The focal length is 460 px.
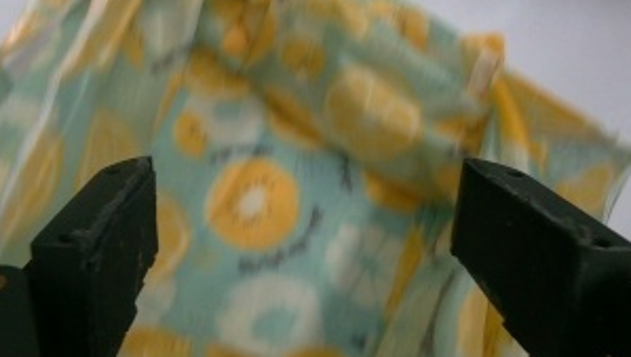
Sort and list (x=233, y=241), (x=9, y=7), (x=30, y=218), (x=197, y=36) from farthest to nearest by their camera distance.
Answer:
(x=9, y=7) > (x=197, y=36) > (x=233, y=241) > (x=30, y=218)

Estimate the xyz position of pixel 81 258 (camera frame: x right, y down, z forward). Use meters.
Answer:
(-0.034, 0.012, 0.063)

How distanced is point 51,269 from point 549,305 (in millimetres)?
77

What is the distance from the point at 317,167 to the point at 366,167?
2.5 centimetres

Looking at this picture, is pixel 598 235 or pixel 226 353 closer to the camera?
pixel 598 235

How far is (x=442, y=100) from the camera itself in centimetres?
19.9

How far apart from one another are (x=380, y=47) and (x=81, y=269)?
0.550ft

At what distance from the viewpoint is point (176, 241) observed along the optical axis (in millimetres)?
214

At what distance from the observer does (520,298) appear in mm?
85

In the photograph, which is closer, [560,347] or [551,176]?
[560,347]

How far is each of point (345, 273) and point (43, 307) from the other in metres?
0.167

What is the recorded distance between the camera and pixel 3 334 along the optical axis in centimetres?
5.2

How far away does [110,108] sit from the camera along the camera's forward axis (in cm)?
16.1

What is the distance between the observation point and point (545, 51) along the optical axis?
1.005ft

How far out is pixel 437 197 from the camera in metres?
0.225

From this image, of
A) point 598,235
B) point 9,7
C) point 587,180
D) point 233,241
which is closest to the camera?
point 598,235

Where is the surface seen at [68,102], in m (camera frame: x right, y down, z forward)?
(-0.074, -0.023, 0.129)

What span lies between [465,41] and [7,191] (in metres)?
0.178

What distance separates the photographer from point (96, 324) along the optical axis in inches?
2.60

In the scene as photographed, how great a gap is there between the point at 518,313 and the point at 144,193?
72 millimetres

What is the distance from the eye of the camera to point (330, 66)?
0.703ft

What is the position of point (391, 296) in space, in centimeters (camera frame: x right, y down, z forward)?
(3.4, 5.4, 21.9)

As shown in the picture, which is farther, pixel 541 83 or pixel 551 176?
pixel 541 83
